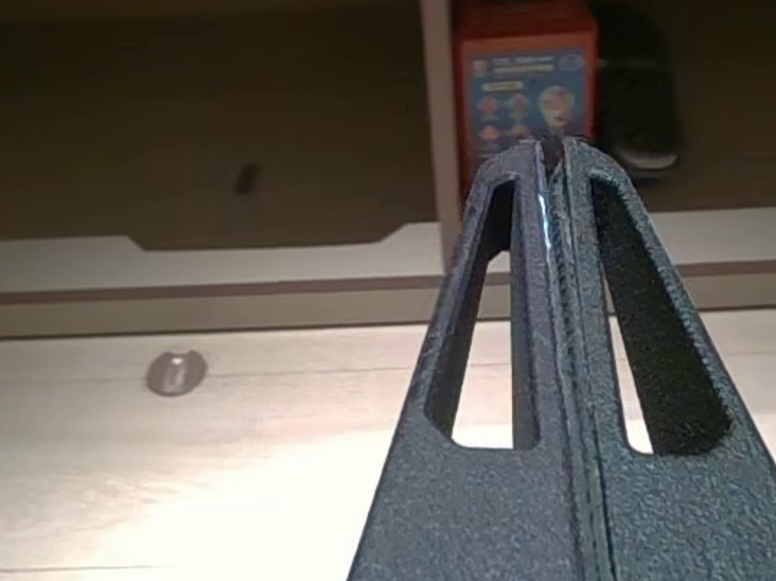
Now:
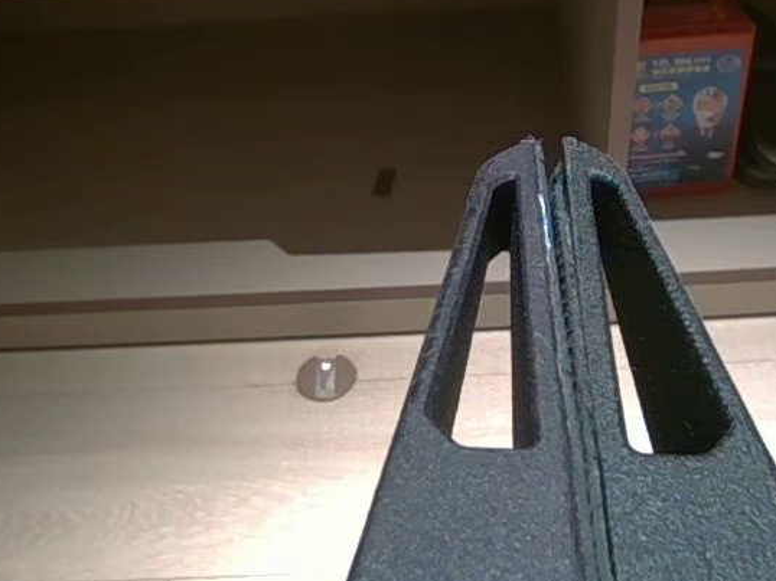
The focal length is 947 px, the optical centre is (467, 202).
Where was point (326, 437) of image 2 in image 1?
[168, 432]
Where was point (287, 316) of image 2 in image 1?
[138, 312]
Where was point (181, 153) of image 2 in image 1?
[52, 149]
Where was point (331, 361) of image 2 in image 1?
[182, 356]
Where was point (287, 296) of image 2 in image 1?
[136, 292]
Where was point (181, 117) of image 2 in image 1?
[57, 113]
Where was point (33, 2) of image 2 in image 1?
out of view
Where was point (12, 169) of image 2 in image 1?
out of view
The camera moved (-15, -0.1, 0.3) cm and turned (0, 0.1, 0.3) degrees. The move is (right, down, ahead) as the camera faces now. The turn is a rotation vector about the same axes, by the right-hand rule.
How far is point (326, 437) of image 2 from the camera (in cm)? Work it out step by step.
Same point in image 1: (168, 432)
Lens distortion: small
Corrected for the turn = (168, 432) rotated by (0, -0.1, -0.3) degrees = (167, 434)
Parallax in x = 167 - 326 = -159 px
Pixels from centre = 167 - 467 = -300 px
Depth = (focal length × move right - pixels from centre × move ahead) / parallax = (947 × (-15) - (-300) × 0.3) / (-159) = (-14205 - (-90)) / (-159) = -14115 / (-159) = 88.8 cm
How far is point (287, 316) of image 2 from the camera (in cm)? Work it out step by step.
Same point in image 1: (138, 312)
Lens distortion: small
Corrected for the turn = (138, 312) rotated by (0, -0.1, -0.3) degrees = (137, 314)
Parallax in x = 137 - 287 = -150 px
Pixels from centre = 137 - 467 = -330 px
Depth = (focal length × move right - pixels from centre × move ahead) / parallax = (947 × (-15) - (-330) × 0.3) / (-150) = (-14205 - (-99)) / (-150) = -14106 / (-150) = 94.0 cm
